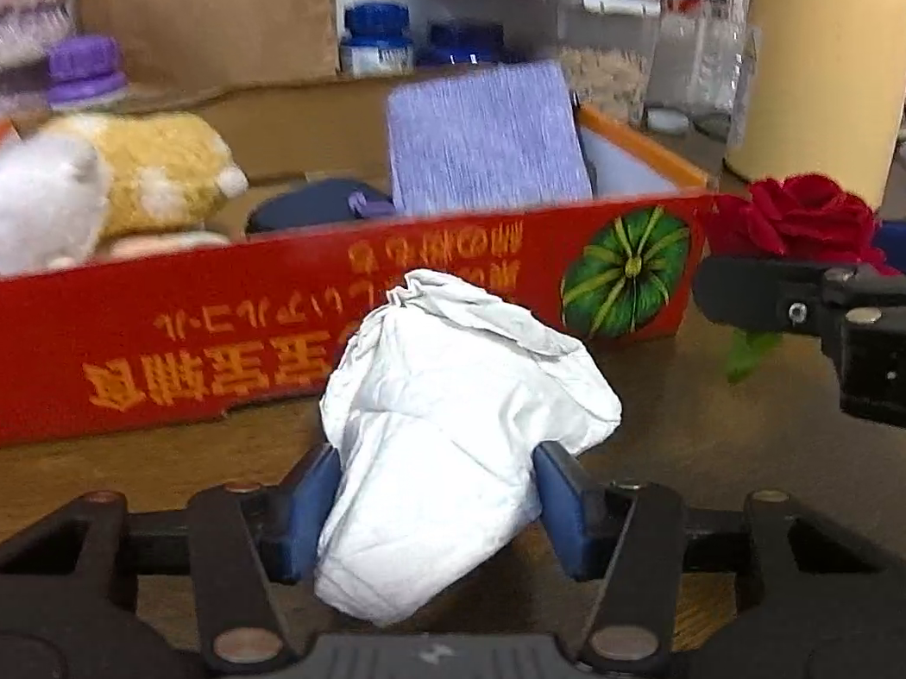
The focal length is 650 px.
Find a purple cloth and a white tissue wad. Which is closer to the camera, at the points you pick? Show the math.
Purple cloth: at (487, 137), depth ≈ 31.2 cm
White tissue wad: at (449, 383), depth ≈ 14.9 cm
Comparison: 14.9 < 31.2
Answer: white tissue wad
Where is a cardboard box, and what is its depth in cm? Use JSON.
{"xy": [195, 332], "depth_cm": 19.1}
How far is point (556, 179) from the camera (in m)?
0.292
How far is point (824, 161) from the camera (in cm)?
38.9
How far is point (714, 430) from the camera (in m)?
0.216
